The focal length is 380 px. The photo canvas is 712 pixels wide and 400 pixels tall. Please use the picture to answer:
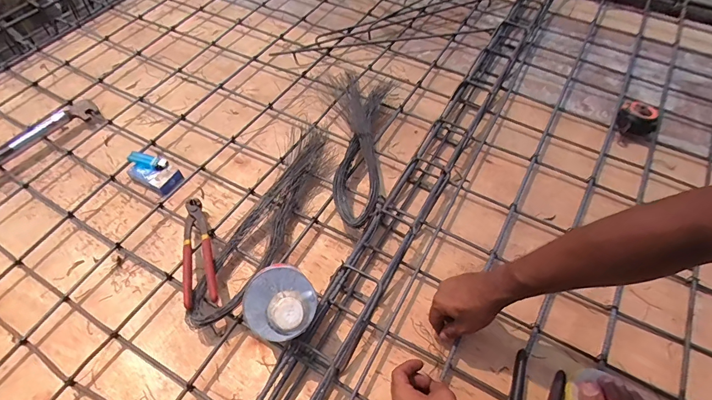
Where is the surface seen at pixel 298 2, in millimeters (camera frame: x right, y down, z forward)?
(-182, -626, 1217)

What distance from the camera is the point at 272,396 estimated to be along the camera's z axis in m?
0.55

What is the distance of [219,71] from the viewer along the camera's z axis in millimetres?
1019

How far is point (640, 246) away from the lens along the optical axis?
365mm

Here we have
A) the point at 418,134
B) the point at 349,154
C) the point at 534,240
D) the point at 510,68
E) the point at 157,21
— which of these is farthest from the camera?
the point at 157,21

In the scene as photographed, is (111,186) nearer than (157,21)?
Yes

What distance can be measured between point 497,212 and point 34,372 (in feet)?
2.73

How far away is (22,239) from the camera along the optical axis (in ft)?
2.36

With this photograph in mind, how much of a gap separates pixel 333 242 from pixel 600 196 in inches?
20.86

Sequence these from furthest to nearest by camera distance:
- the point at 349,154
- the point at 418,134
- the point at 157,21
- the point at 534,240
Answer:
the point at 157,21 → the point at 418,134 → the point at 349,154 → the point at 534,240

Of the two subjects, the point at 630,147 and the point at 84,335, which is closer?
the point at 84,335

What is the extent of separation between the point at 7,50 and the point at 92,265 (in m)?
0.80

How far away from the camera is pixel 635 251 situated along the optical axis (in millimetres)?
370

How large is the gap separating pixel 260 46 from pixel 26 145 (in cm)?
61.2

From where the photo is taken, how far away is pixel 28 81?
98.4 centimetres

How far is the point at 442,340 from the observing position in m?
0.59

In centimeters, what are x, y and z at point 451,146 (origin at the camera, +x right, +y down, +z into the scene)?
(21.0, -11.7, 85.7)

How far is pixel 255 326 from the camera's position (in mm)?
522

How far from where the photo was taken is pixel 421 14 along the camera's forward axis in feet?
3.75

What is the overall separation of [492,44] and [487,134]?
35.6cm

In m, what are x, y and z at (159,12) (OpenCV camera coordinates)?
(-0.614, -0.585, 1.182)

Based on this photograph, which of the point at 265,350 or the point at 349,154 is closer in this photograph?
the point at 265,350

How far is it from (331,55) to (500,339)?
797 mm
